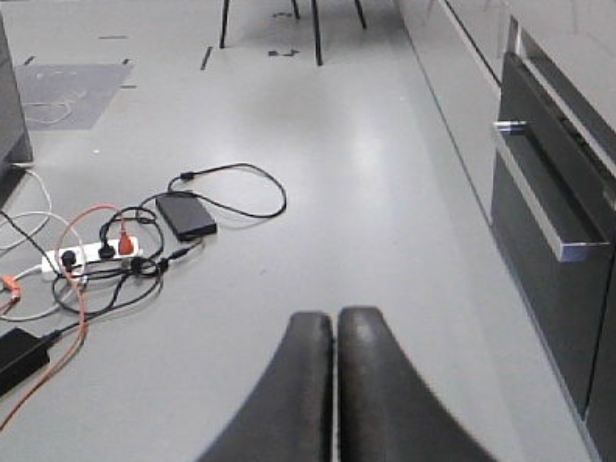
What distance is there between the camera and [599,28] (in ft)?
3.144

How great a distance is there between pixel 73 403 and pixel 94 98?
4.839 feet

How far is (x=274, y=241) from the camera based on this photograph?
6.120ft

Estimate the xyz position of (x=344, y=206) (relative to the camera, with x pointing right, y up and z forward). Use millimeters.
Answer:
(95, 64, 2001)

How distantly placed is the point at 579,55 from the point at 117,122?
175.6cm

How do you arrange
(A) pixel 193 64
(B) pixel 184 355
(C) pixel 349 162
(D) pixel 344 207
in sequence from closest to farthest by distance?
(B) pixel 184 355, (D) pixel 344 207, (C) pixel 349 162, (A) pixel 193 64

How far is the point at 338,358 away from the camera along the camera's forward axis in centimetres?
10.1

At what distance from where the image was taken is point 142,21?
341.4 cm

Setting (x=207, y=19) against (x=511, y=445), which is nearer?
(x=511, y=445)

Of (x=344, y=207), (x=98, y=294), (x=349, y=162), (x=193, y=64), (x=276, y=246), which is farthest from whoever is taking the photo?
(x=193, y=64)

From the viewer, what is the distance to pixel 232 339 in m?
1.564

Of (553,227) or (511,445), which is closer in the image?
(553,227)

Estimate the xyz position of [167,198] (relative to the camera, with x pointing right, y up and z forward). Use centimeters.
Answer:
(-36.7, 8.6, 201.6)

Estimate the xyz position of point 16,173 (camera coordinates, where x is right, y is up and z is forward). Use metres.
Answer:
(-0.807, 0.161, 2.158)

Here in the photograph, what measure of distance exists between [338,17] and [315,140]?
1.219 m

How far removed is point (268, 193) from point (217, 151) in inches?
12.43

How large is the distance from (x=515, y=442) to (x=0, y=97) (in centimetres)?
152.3

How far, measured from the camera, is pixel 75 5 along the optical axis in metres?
3.638

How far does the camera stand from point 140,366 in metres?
1.510

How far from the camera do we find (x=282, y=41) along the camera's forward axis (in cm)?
311.9

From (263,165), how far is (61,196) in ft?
1.814

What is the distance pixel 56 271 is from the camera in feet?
5.736

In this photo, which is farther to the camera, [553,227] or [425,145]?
[425,145]
